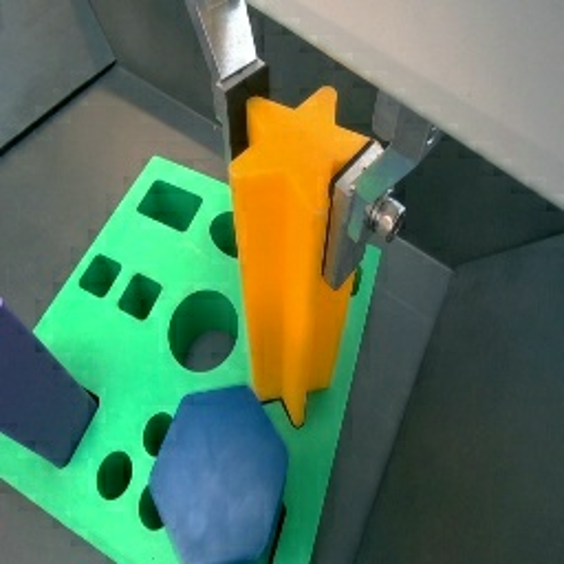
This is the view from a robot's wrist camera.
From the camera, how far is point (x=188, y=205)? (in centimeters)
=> 33.0cm, roughly.
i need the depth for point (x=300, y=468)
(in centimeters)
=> I'd estimate 22.0cm.
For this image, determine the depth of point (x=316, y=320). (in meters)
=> Looks like 0.165m.
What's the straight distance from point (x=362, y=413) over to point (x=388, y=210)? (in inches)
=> Estimated: 8.2in.
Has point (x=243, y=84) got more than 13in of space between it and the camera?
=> No.
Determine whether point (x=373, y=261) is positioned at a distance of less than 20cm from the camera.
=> No.
